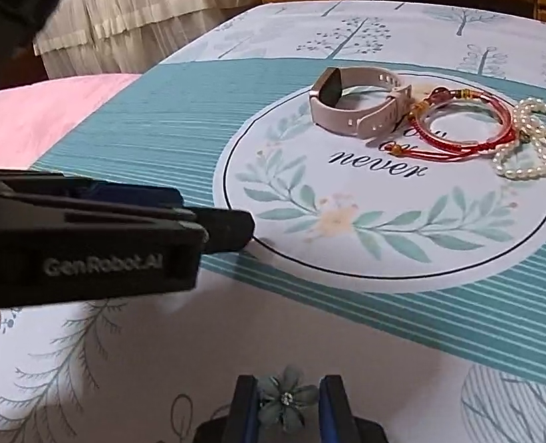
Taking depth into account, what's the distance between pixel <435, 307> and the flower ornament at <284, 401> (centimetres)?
6.6 centimeters
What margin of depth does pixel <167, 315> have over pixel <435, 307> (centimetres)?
2.9 centimeters
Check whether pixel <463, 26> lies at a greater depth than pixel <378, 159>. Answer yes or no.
yes
